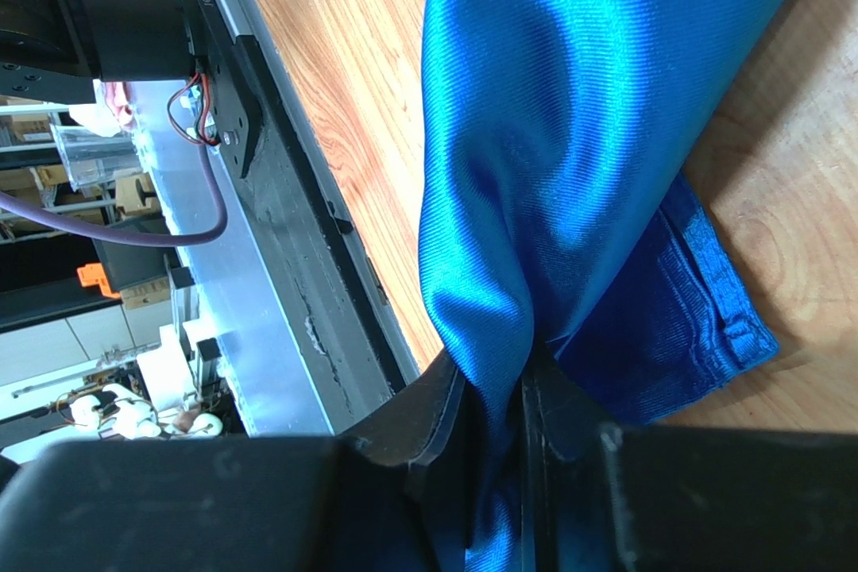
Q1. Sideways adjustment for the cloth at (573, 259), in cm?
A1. 1.8 cm to the right or so.

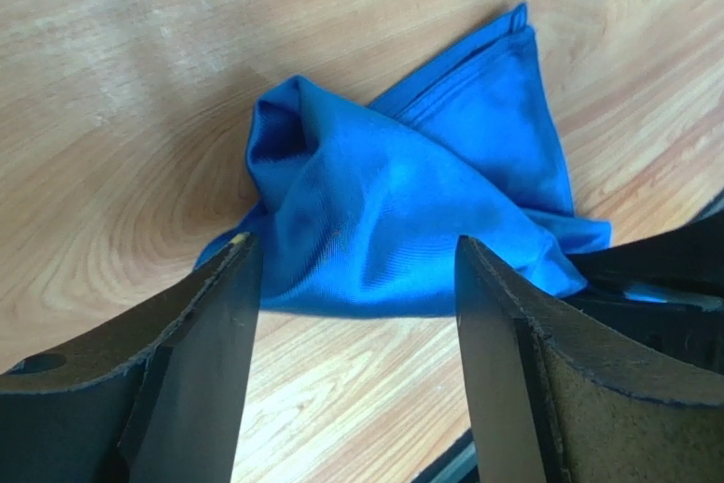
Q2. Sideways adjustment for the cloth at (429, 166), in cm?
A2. 2.3 cm to the right or so.

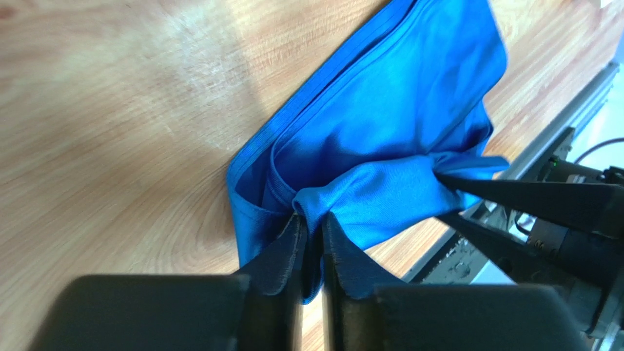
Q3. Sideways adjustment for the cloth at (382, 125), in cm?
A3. 3.9 cm to the right or so.

